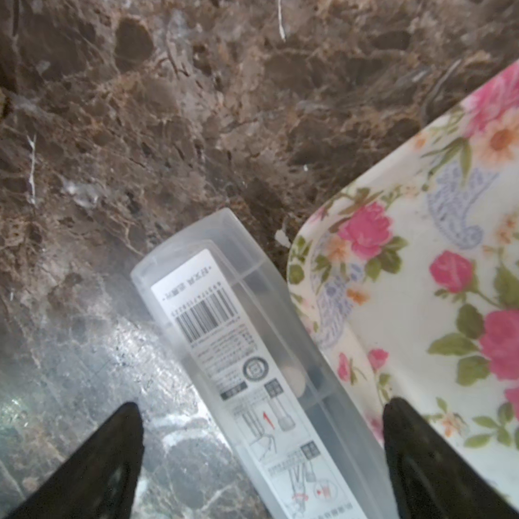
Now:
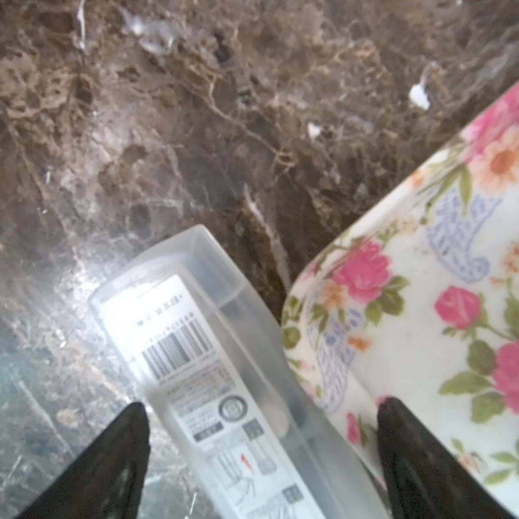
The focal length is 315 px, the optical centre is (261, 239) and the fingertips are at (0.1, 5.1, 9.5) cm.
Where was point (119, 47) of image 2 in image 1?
[59, 203]
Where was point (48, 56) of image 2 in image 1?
[9, 209]
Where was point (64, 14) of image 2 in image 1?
[20, 179]
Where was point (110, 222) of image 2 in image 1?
[57, 331]
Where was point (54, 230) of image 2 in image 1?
[17, 336]
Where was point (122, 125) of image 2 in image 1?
[63, 258]
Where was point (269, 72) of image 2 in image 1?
[168, 220]
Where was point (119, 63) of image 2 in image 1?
[60, 214]
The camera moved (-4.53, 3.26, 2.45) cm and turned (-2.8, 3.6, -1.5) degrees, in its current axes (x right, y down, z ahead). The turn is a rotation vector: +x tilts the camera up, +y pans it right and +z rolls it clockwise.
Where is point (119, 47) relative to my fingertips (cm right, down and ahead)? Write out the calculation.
Same point in image 1: (59, 203)
Lens distortion: small
Without the rotation = (59, 203) rotated by (2.8, -3.6, 1.5) degrees = (29, 180)
Shift in y = 180 − 47 = 133 px
Pixels from centre = 180 − 239 = -59 px
Depth = (focal length × move down − pixels from centre × move ahead) ÷ shift = (315 × 3.26 − (-59) × 2.45) ÷ 133 = (1026.9 − (-144.55)) ÷ 133 = 1171.45 ÷ 133 = 8.8 cm
Right of the camera ≈ -4.0 cm
Down from the camera ≈ -5.1 cm
From the fingertips = (right, down, depth) − fingertips = (-4.0, -5.1, 8.8) − (0.1, 5.1, 9.5) = (-4.1, -10.2, -0.7) cm
Would the fingertips close on that exact spot? no
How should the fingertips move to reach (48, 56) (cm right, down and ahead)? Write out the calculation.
Same point in image 1: (9, 209)
Lens distortion: small
Without the rotation = (9, 209) rotated by (2.8, -3.6, 1.5) degrees = (-26, 184)
Shift in y = 184 − 56 = 128 px
Pixels from centre = 184 − 239 = -55 px
Depth = (focal length × move down − pixels from centre × move ahead) ÷ shift = (315 × 3.26 − (-55) × 2.45) ÷ 128 = (1026.9 − (-134.75)) ÷ 128 = 1161.65 ÷ 128 = 9.1 cm
Right of the camera ≈ -6.2 cm
Down from the camera ≈ -4.9 cm
From the fingertips = (right, down, depth) − fingertips = (-6.2, -4.9, 9.1) − (0.1, 5.1, 9.5) = (-6.3, -10.0, -0.4) cm
Would the fingertips close on that exact spot? no
